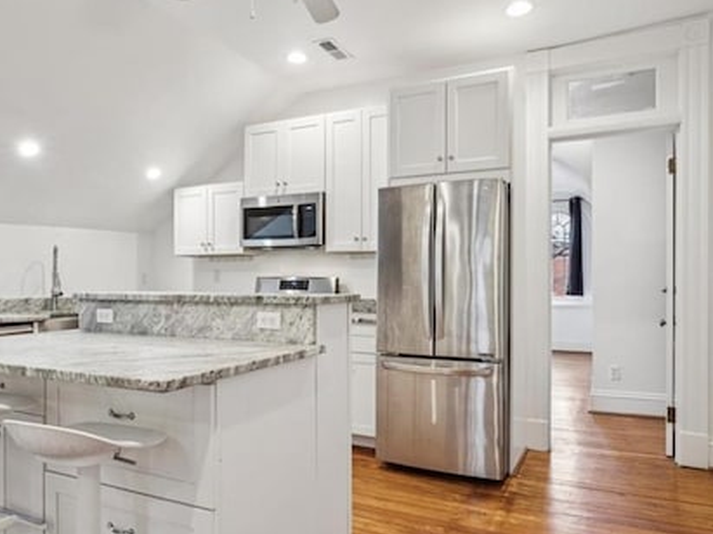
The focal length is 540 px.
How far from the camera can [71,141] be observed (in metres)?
3.88

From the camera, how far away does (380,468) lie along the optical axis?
341cm

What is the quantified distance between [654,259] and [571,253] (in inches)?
166

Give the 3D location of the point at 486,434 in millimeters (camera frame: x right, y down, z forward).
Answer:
(744, 966, 3123)

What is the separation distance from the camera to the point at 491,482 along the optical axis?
316cm

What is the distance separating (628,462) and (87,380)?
3.42m

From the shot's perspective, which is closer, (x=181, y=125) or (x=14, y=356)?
(x=14, y=356)

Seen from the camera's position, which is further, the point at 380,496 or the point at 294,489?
the point at 380,496

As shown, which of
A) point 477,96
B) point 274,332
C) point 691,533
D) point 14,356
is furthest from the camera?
point 477,96

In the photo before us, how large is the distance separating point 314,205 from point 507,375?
190 centimetres

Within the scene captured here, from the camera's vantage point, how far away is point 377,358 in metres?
3.45

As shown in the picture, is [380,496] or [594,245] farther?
[594,245]

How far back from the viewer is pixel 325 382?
2.23m

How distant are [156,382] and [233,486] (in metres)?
0.54

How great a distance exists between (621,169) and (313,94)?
2.81 meters

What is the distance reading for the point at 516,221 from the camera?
12.4 ft

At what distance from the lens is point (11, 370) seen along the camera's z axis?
5.20 ft

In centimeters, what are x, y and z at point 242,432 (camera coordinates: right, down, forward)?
(-37, 53, 171)

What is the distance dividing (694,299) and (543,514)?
1673mm

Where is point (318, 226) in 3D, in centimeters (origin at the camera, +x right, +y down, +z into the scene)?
(-30, -31, 416)

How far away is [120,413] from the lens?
174 cm

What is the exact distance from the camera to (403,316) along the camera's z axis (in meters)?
3.34

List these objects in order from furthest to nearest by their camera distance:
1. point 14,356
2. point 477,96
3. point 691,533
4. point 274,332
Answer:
point 477,96
point 691,533
point 274,332
point 14,356
